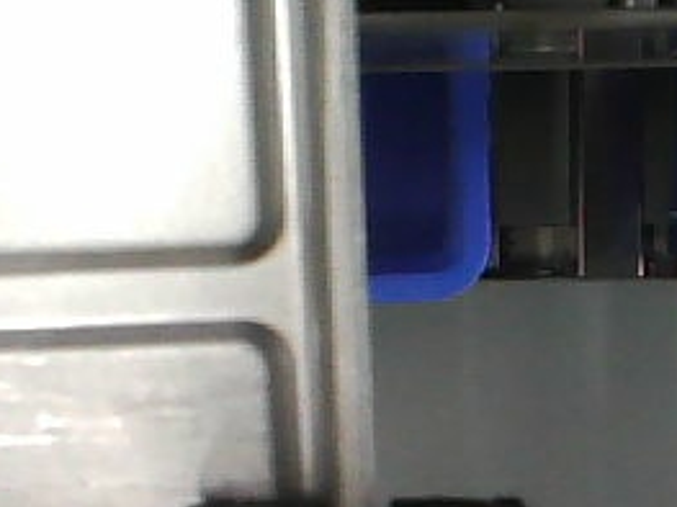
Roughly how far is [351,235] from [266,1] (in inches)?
0.97

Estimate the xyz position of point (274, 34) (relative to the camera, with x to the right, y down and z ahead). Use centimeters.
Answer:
(-0.6, -2.2, 12.6)

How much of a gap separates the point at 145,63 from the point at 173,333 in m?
0.028

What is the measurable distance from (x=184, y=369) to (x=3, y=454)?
0.070ft

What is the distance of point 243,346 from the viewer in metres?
0.130

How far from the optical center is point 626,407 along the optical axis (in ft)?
3.326

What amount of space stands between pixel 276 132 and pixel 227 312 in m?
0.019

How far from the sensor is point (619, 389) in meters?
1.016

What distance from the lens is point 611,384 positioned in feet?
3.337

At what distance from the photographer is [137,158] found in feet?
0.422

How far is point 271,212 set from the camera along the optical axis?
129 millimetres

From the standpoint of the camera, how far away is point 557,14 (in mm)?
232

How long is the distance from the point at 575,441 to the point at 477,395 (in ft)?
0.295

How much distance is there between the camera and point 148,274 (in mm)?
130

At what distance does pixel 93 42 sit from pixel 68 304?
0.088 ft

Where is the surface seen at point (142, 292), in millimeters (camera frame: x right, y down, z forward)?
(-20, 4, 130)

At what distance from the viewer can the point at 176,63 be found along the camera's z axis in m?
0.127

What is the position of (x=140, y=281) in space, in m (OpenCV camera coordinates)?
(-0.020, 0.003, 0.130)
